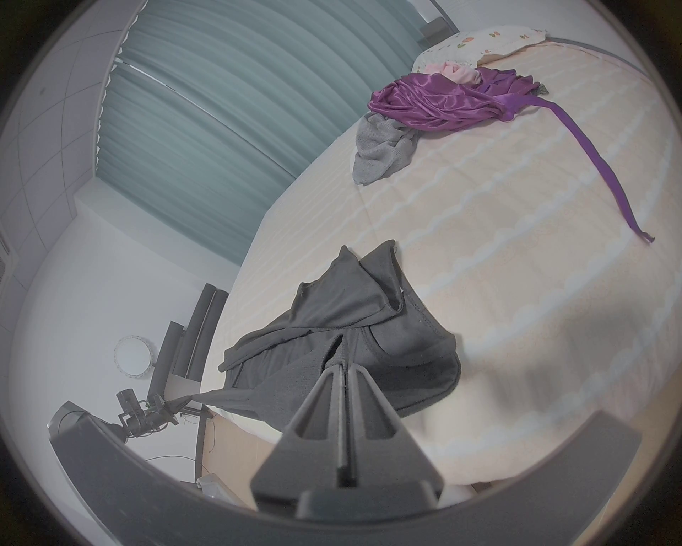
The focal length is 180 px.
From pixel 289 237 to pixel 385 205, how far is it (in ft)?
1.34

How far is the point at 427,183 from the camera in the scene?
0.850 ft

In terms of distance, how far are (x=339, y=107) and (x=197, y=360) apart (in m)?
2.80

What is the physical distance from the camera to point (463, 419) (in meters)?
0.10

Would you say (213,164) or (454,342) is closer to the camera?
(454,342)

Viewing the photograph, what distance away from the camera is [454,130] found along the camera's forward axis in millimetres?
265

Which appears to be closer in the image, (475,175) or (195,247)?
(475,175)

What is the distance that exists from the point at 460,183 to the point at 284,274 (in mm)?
445

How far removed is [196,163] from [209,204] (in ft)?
1.63

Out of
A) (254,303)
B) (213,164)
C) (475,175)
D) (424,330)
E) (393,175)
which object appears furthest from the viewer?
(213,164)

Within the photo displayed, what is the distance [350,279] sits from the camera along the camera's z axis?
259 mm

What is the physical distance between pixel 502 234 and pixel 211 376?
3.113 feet

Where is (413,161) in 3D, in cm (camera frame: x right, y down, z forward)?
(14.4, -22.0, 31.4)

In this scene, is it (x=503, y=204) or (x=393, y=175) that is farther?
(x=393, y=175)

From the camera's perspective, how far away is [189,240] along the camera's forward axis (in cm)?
207.6

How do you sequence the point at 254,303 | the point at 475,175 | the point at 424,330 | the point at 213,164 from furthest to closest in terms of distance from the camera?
the point at 213,164
the point at 254,303
the point at 475,175
the point at 424,330

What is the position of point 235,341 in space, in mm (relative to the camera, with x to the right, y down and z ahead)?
(-357, 231, 552)

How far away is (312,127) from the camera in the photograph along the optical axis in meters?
1.24

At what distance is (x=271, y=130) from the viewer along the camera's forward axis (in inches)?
48.75

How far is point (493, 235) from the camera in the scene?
0.507 ft

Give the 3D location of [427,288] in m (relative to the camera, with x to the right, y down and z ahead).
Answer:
(0.095, 0.016, 0.189)

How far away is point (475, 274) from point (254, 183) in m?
1.98

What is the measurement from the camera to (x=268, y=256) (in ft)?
2.31
